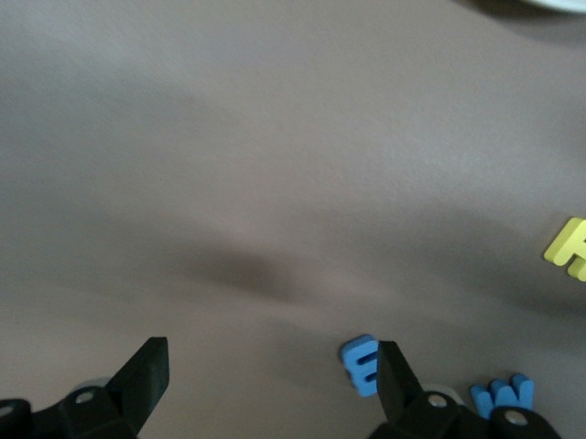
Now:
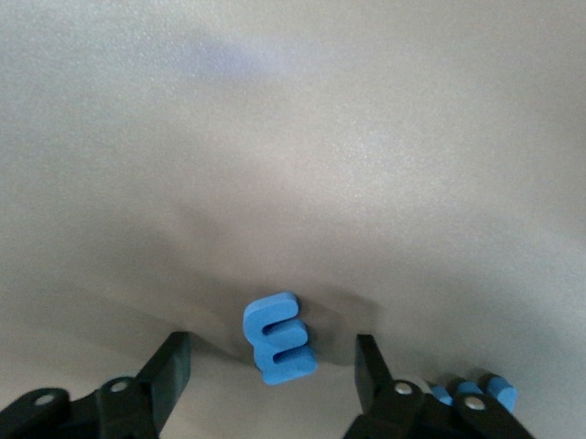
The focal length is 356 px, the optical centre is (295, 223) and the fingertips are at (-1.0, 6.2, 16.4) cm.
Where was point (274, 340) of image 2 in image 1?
[365, 367]
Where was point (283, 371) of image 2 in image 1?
[372, 387]
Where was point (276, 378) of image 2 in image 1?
[368, 392]
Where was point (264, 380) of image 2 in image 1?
[358, 394]
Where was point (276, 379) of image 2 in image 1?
[367, 392]
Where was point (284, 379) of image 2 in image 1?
[372, 392]
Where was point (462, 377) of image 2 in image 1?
[492, 376]
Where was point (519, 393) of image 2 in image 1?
[536, 383]
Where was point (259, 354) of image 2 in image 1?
[355, 377]
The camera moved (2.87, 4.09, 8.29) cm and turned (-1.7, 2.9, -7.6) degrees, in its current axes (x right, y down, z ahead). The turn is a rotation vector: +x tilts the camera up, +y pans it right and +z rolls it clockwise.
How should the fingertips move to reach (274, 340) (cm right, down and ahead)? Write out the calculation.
Match in image 1: (365, 367)
Lens distortion: small
With the camera's turn undone = (365, 367) rotated by (1.7, -2.9, 7.6) degrees = (327, 361)
Parallax in x = 327 - 274 = 53 px
Pixels from centre = 327 - 295 = 32 px
Depth = (focal length * move right - pixels from centre * move ahead) / parallax = (356 * 2.87 - 32 * 8.29) / 53 = (1021.72 - 265.28) / 53 = 756.44 / 53 = 14.3 cm
Right of the camera = (x - centre x) * depth / focal length = (274 - 295) * 14.3 / 356 = -0.8 cm
Down from the camera = (y - centre y) * depth / focal length = (340 - 223) * 14.3 / 356 = 4.7 cm
From the fingertips = (right, down, depth) - fingertips = (-0.8, 4.7, 14.3) - (-1.0, 6.2, 16.4) = (0.2, -1.5, -2.1) cm
Would the fingertips close on that exact spot? maybe
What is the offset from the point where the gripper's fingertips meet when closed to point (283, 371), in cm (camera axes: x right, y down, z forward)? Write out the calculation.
Match in image 1: (372, 387)
Lens distortion: small
With the camera's turn undone = (372, 387) rotated by (1.7, -2.9, 7.6) degrees = (331, 380)
Parallax in x = 331 - 283 = 48 px
Pixels from centre = 331 - 295 = 36 px
Depth = (focal length * move right - pixels from centre * move ahead) / parallax = (356 * 2.87 - 36 * 8.29) / 48 = (1021.72 - 298.44) / 48 = 723.28 / 48 = 15.1 cm
Right of the camera = (x - centre x) * depth / focal length = (283 - 295) * 15.1 / 356 = -0.5 cm
Down from the camera = (y - centre y) * depth / focal length = (371 - 223) * 15.1 / 356 = 6.3 cm
From the fingertips = (right, down, depth) - fingertips = (-0.5, 6.3, 15.1) - (-1.0, 6.2, 16.4) = (0.5, 0.1, -1.3) cm
Would the fingertips close on that exact spot? yes
